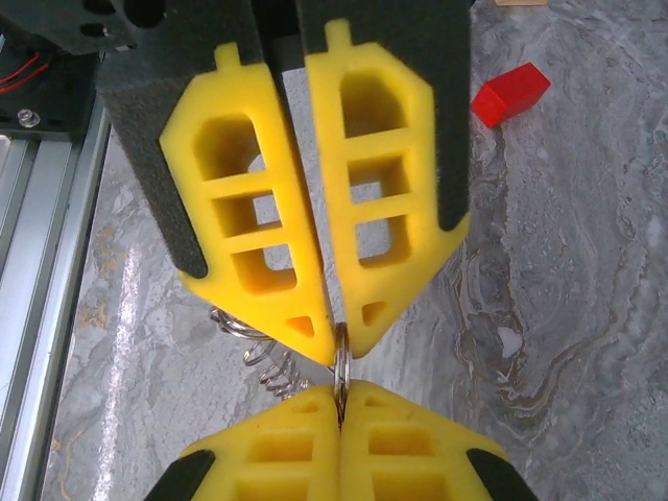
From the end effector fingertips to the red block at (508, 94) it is 337 mm.
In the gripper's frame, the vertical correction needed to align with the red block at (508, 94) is 45 mm up.
